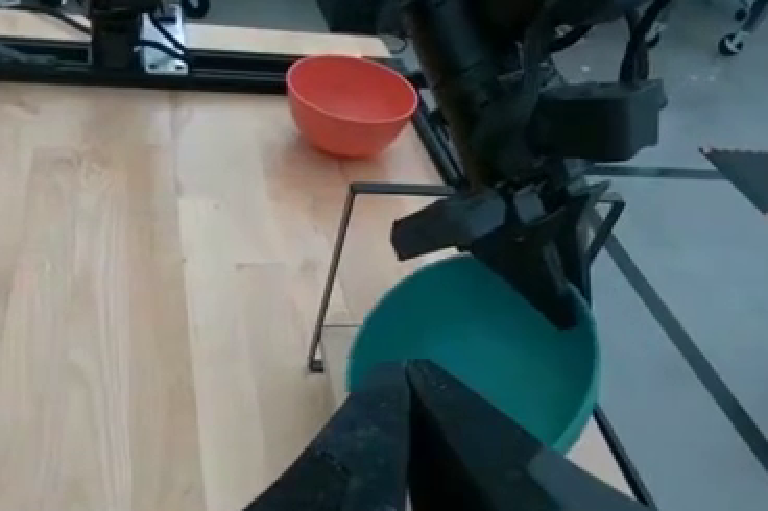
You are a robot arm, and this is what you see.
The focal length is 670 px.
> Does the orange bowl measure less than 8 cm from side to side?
no
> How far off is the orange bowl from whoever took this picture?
roughly 80.2 cm
